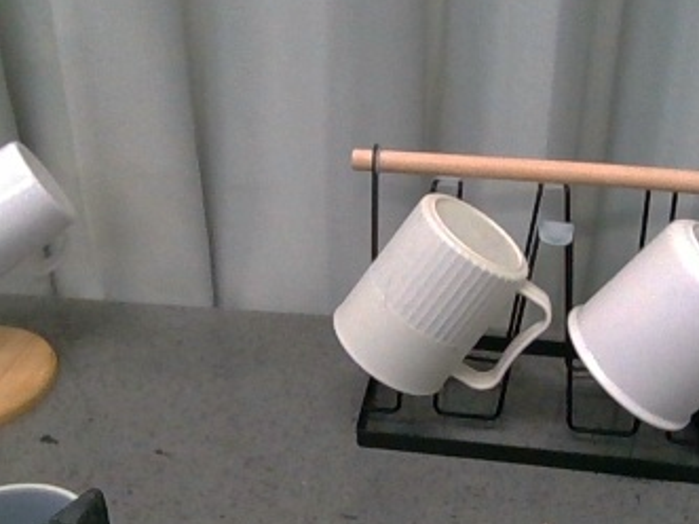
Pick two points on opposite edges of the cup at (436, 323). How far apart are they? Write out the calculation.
True span: about 11.5 cm
Edge pixels: (388, 386), (506, 234)
Span in pixels = sqrt((506 - 388)^2 + (386 - 234)^2) = 192 px
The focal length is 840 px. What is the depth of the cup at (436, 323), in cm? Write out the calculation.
Depth = focal length * true span / span in pixels = 840 * 11.5 / 192 = 50.3 cm
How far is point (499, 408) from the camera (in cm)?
56.7
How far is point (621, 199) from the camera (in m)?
0.568
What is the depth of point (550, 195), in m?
0.548
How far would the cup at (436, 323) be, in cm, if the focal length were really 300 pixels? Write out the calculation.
Depth = focal length * true span / span in pixels = 300 * 11.5 / 192 = 18.0 cm
